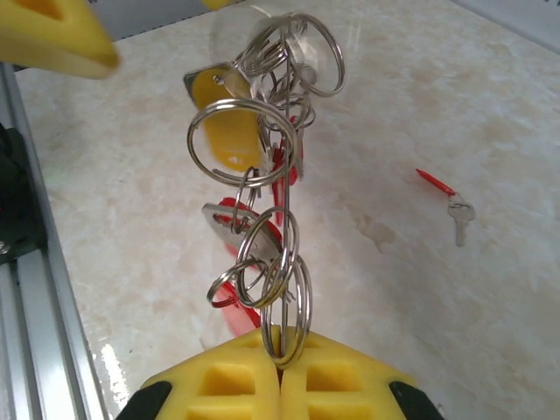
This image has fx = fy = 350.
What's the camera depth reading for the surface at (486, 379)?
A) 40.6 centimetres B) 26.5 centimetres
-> B
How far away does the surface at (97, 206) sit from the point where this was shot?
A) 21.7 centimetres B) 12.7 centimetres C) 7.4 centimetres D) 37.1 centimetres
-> D
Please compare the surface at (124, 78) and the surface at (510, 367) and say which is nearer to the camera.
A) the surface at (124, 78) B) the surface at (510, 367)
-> B
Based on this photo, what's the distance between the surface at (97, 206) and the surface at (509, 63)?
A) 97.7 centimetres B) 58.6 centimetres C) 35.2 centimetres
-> B
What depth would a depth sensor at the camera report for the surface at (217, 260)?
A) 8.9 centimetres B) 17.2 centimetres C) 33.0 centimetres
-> C
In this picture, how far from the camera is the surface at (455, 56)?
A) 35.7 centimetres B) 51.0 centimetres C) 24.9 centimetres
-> B
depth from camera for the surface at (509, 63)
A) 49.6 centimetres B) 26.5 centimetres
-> A
